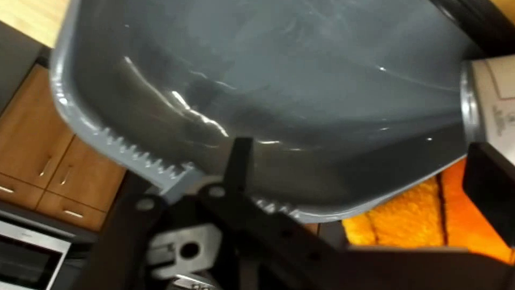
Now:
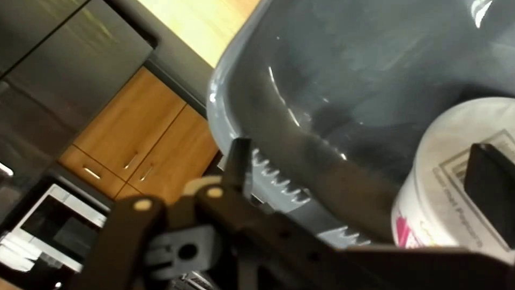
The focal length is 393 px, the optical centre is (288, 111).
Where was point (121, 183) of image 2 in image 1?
[39, 192]
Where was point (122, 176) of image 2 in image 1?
[39, 184]
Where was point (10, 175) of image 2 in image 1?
out of view
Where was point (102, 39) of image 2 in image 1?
out of view
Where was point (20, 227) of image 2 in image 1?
out of view
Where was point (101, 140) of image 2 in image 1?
[5, 151]
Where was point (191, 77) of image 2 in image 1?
hidden
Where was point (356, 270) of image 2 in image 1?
on the gripper
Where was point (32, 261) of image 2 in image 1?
out of view
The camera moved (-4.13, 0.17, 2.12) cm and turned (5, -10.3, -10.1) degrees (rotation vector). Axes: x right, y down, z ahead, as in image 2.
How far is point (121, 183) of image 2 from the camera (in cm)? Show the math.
In image 1: (39, 192)
Lens distortion: small
Without the rotation = (39, 192) rotated by (-5, 10.3, 10.1) degrees = (113, 183)
Disparity in x = 113 - 121 = -8 px, too small to triangulate
Estimated depth ≈ 185.2 cm
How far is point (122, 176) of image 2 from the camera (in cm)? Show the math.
In image 1: (39, 184)
Lens distortion: small
Without the rotation = (39, 184) rotated by (-5, 10.3, 10.1) degrees = (115, 176)
Disparity in x = 115 - 122 = -7 px, too small to triangulate
Estimated depth ≈ 186.0 cm
